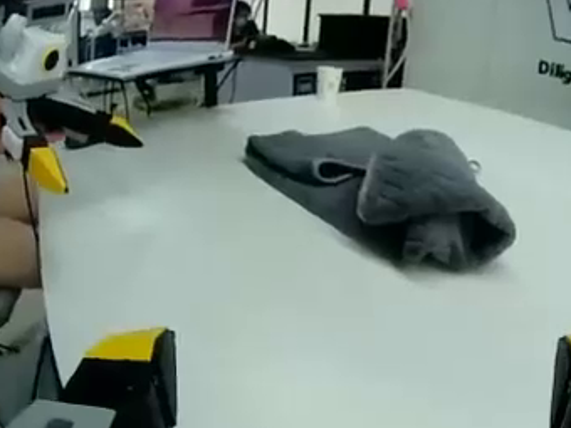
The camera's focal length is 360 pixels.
Q: 300 mm — is the spot at (544,156) closer than that to the camera? (Y/N)
A: N
Q: Calculate the distance from the spot at (434,145) to the spot at (541,380). (in millimeters)
A: 295
Q: Depth reading at the spot at (434,145) in millimeters?
A: 385
Q: Guess how far the spot at (516,66) is from the lens. (in millimeters)
A: 2081
Q: Give the depth of the spot at (252,346) relative to the camera. (in millimeters)
A: 212
Q: closer to camera: the spot at (541,380) or the spot at (405,4)?
A: spot at (541,380)
Q: What's the depth of the spot at (487,418) in this frame in millimeters?
A: 149
